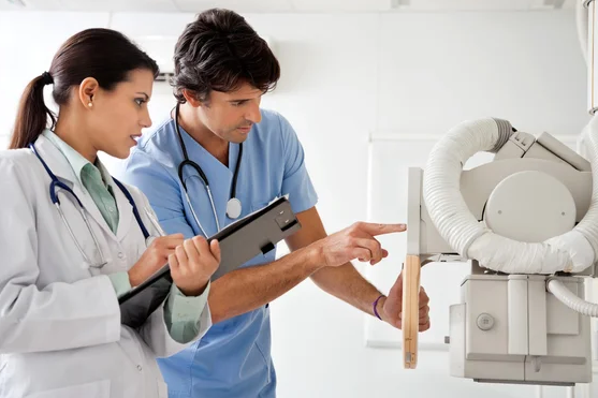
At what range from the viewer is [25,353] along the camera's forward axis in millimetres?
1202

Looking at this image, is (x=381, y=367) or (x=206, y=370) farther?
(x=381, y=367)

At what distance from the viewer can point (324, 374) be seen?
3.68 metres

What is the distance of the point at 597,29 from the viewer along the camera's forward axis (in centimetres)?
200

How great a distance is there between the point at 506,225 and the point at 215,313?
28.4 inches

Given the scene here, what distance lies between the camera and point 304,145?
382 cm

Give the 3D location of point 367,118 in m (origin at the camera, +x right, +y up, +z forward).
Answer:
(0.35, 0.41, 3.82)

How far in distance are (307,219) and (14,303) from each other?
1100 millimetres

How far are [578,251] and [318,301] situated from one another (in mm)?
2506

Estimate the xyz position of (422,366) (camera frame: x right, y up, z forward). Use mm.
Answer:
(588, -798, 3620)

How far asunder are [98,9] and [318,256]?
282 cm

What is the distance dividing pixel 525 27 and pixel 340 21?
36.4 inches

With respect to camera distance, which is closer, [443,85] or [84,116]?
[84,116]

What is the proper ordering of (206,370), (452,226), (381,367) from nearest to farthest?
(452,226) → (206,370) → (381,367)

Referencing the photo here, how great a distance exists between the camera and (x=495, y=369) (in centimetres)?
139

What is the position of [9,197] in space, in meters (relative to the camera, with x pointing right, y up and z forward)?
(-0.46, 0.00, 1.21)

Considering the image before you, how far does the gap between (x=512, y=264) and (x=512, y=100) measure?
8.57 feet

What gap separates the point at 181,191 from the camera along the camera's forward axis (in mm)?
1924

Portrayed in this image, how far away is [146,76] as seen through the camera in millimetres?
1499

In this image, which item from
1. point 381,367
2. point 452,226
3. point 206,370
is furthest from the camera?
point 381,367

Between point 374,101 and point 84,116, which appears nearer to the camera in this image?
point 84,116

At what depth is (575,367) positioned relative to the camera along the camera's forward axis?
138 cm

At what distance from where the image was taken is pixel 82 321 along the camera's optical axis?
3.93 ft
